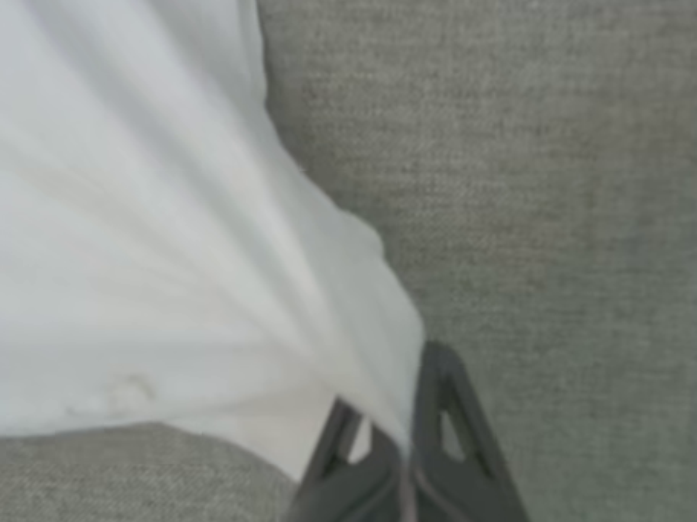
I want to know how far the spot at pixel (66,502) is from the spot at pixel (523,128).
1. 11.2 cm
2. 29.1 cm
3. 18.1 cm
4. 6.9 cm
1
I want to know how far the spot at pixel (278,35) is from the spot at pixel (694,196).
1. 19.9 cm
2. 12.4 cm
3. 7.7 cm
3
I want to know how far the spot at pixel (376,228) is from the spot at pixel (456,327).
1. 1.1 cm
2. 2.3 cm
2
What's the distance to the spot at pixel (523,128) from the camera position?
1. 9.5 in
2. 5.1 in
2
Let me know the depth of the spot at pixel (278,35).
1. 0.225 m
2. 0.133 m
2
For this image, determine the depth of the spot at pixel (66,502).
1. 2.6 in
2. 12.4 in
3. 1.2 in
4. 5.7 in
4
